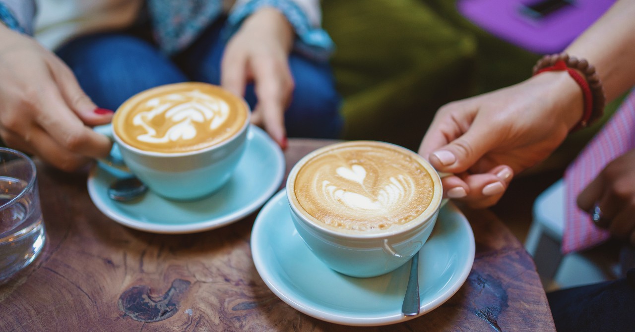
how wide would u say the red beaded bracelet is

It measures about 6.5 centimeters.

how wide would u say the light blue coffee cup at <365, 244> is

It measures about 8.7 centimeters.

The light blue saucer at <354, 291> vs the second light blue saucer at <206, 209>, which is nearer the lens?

The light blue saucer, by the look of it.

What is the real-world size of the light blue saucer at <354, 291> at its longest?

That's around 14.6 centimeters.

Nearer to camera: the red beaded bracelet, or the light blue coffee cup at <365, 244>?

The light blue coffee cup, I think.

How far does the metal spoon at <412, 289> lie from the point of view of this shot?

Close to 37.9 centimeters.

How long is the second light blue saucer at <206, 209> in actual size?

Approximately 15.3 centimeters.

